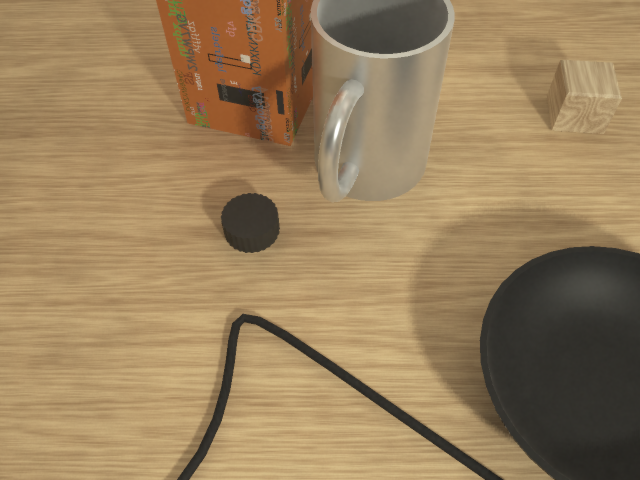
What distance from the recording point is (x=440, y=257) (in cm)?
33.8

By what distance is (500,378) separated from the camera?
0.282 m

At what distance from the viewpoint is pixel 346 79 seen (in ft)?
0.960

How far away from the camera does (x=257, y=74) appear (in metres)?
0.345

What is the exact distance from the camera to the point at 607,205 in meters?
0.357

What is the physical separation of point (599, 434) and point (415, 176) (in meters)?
0.163

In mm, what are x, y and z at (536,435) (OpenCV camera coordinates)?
(95, 86, 272)

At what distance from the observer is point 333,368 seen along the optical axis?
297 mm

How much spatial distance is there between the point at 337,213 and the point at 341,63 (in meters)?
0.096

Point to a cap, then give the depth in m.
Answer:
(250, 222), 0.335 m

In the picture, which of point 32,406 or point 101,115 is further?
point 101,115

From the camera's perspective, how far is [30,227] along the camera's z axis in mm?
353

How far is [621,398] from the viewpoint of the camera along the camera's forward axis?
28.8 centimetres

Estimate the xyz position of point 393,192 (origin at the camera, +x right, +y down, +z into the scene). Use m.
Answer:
(0.042, -0.027, 0.357)

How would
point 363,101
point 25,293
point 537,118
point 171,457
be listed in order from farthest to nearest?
1. point 537,118
2. point 25,293
3. point 363,101
4. point 171,457

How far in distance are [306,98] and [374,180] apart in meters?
0.084

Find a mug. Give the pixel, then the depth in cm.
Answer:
[379, 92], 29.3 cm

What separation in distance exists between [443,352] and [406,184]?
4.01 inches

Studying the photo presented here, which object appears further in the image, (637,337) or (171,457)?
(637,337)
